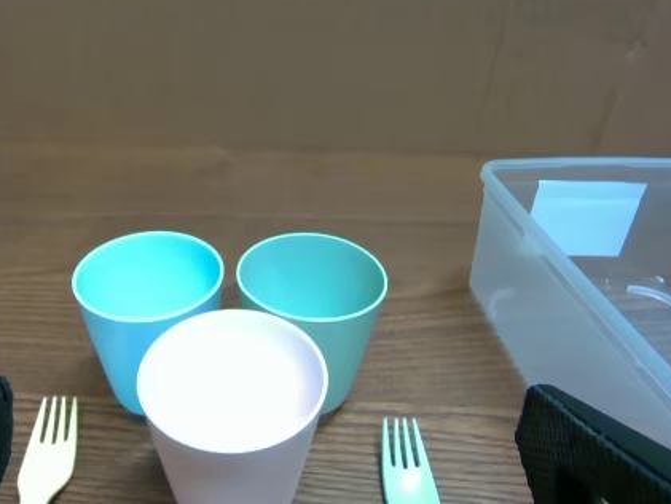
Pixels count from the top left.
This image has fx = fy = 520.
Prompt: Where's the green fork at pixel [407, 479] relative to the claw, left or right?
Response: Right for the green fork at pixel [407, 479].

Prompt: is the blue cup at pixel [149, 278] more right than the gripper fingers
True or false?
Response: False

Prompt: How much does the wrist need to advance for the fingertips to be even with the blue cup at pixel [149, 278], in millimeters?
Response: Close to 184 mm.

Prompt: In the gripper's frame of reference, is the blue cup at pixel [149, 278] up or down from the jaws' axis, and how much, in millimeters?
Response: You'd move 92 mm down.

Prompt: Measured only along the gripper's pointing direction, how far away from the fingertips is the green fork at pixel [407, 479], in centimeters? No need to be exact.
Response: Close to 10 cm.

